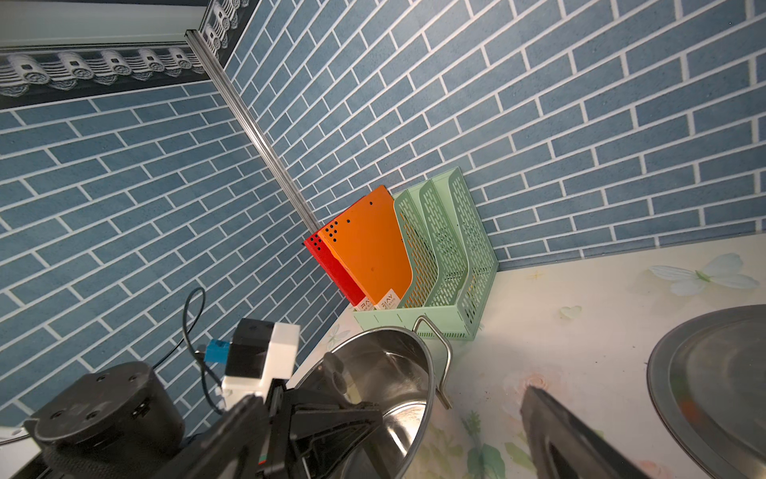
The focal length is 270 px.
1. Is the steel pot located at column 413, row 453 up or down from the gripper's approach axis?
Down.
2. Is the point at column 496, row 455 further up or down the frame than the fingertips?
Down.
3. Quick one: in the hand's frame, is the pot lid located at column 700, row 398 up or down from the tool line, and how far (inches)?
7.5 inches down.
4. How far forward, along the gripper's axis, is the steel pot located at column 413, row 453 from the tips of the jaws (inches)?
3.6 inches.
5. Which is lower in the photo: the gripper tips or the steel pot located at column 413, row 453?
The steel pot located at column 413, row 453.
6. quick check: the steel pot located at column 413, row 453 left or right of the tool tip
Right.
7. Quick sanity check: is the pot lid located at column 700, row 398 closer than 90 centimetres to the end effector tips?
Yes.
